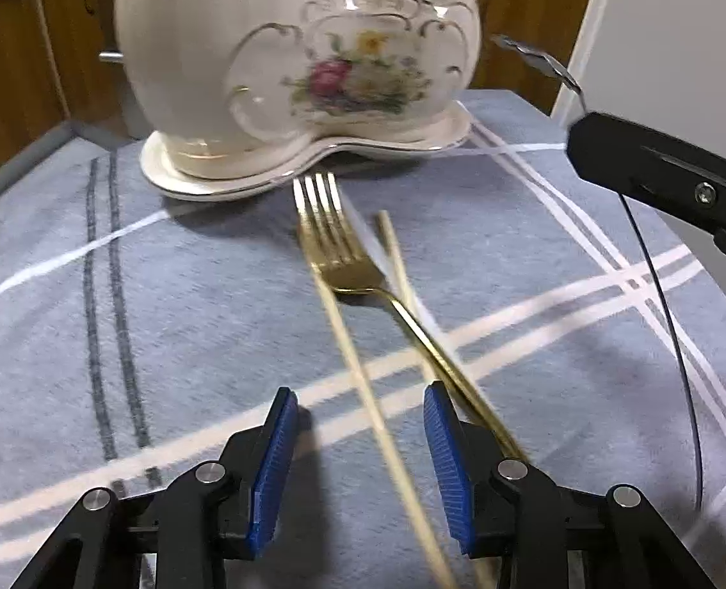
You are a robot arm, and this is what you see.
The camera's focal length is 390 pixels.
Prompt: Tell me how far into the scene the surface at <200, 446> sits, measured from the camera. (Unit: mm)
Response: The surface at <200, 446> sits about 118 millimeters away.

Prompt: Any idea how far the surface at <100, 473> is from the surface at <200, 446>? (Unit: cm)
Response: Looks like 4.1 centimeters.

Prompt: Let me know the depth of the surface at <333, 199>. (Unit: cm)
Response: Depth: 17.5 centimeters.

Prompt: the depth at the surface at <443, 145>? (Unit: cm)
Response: The depth is 19.7 centimeters.

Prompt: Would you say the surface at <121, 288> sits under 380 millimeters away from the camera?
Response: yes

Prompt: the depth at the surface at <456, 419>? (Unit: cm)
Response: The surface at <456, 419> sits about 9.6 centimeters away.

